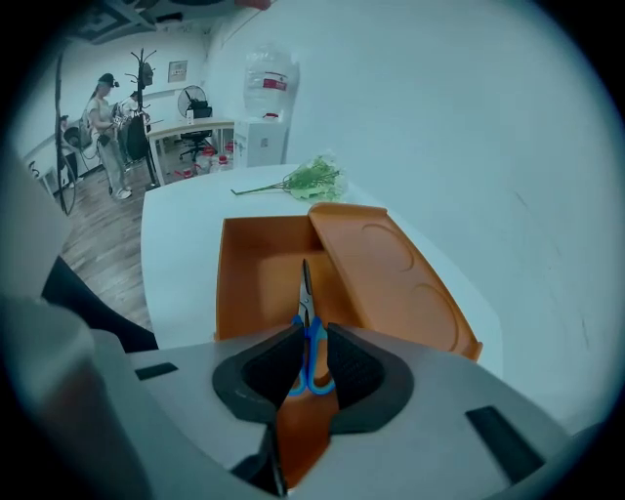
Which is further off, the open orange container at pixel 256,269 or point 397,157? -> point 397,157
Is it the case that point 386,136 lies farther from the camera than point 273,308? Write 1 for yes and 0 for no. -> 1
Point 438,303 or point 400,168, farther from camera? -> point 400,168
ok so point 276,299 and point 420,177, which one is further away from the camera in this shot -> point 420,177
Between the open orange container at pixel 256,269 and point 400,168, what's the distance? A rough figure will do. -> 611 millimeters
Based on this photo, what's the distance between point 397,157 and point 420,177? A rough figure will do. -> 118 millimeters
